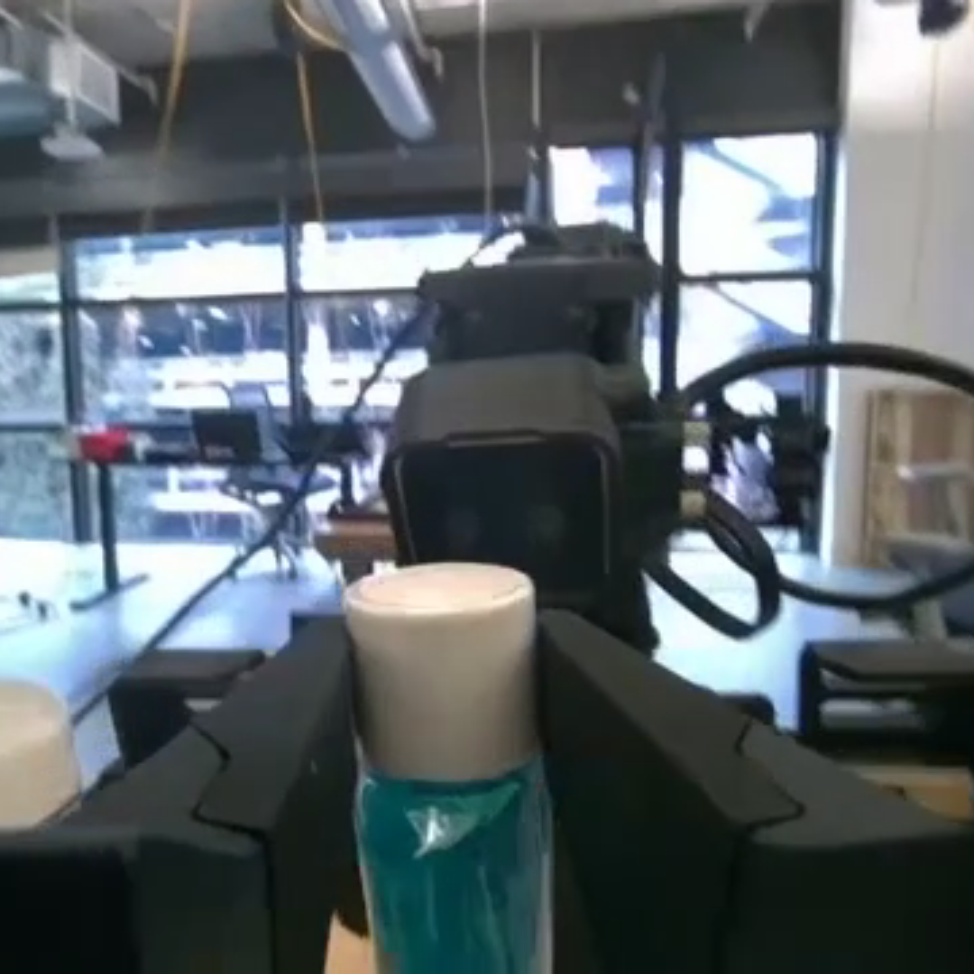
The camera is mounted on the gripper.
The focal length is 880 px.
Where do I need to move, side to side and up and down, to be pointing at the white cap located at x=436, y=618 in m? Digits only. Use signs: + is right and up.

-0.003, +0.011

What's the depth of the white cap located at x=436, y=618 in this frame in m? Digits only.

0.094

